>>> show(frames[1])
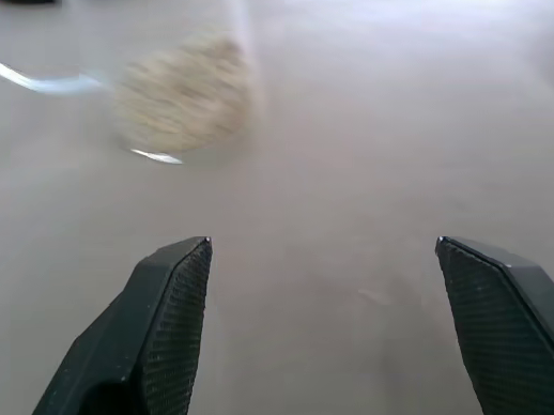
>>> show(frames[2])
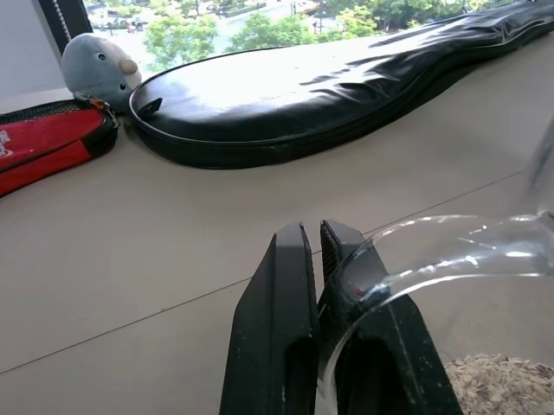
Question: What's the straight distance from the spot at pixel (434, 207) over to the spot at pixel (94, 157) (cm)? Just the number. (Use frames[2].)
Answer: 25.3

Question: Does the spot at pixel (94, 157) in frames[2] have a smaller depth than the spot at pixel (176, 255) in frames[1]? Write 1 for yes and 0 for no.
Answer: 0

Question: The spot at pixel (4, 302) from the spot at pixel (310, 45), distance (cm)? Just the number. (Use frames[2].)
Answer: 37.8

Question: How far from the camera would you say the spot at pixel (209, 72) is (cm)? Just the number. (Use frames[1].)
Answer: 17.0

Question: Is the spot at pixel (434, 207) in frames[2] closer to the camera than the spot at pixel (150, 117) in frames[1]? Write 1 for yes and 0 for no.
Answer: 0

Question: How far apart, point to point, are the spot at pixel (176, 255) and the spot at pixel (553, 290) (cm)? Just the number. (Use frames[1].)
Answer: 6.6

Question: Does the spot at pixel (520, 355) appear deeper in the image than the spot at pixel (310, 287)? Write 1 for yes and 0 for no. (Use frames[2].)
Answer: 1

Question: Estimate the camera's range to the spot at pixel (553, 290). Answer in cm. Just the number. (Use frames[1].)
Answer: 6.7

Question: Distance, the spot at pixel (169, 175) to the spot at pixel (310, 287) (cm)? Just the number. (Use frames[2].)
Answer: 20.4

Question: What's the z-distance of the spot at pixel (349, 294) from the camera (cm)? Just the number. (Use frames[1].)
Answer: 11.0

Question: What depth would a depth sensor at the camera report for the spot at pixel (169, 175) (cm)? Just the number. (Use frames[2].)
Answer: 24.9

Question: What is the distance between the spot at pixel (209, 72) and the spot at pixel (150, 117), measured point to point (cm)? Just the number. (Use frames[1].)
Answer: 3.0

